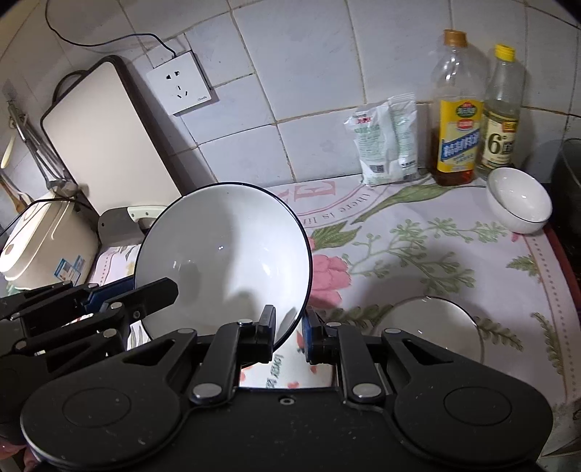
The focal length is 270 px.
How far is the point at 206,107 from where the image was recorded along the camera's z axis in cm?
38.4

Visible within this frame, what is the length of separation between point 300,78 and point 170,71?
0.200m

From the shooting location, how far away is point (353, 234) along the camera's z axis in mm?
394

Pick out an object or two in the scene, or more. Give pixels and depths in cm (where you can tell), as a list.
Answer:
- small white bowl (519, 205)
- white pouch (389, 140): 36.9 cm
- rice cooker (44, 240)

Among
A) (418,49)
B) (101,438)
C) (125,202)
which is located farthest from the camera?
(125,202)

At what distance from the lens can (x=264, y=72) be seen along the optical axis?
33.3 cm

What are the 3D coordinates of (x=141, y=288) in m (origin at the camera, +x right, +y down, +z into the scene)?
(-0.081, 0.020, 0.136)

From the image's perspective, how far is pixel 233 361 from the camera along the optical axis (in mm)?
71

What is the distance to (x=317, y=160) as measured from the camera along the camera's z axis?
46.3 centimetres

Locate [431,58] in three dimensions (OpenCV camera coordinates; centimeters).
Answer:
(21.3, -28.3, 27.6)

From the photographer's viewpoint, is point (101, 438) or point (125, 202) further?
point (125, 202)

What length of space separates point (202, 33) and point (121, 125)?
0.210 m

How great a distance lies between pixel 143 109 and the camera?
36.4 cm

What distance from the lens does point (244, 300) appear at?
183mm

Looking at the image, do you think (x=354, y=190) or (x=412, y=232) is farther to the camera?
(x=354, y=190)

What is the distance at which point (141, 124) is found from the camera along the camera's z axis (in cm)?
36.8

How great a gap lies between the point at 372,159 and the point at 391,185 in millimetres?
66

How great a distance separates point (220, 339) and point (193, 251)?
109mm
